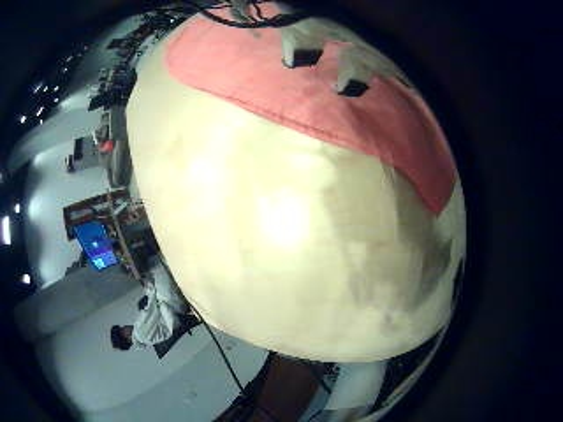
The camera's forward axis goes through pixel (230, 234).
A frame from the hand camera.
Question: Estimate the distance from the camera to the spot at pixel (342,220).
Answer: approx. 2.9 in

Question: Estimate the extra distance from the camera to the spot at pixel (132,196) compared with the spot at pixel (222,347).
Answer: approx. 69.7 in

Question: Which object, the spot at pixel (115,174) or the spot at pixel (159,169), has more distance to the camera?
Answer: the spot at pixel (115,174)

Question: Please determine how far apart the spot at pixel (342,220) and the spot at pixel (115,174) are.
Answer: approx. 163.3 in

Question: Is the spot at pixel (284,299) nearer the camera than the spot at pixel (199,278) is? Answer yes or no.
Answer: yes

